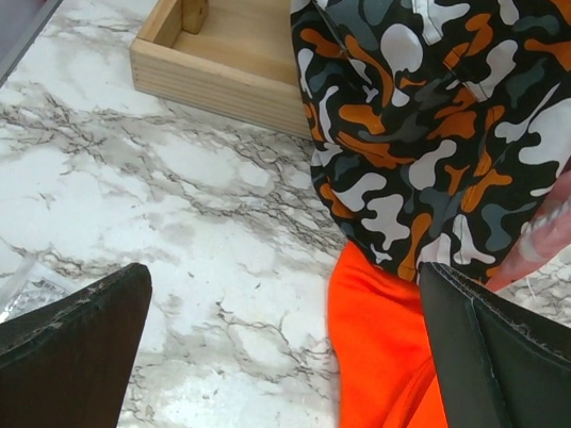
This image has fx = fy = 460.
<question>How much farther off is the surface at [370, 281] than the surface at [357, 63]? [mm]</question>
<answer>81</answer>
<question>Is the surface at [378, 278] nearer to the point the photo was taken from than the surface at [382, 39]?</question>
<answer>no</answer>
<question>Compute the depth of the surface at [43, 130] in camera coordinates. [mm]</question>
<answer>425</answer>
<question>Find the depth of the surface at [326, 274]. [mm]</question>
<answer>403</answer>
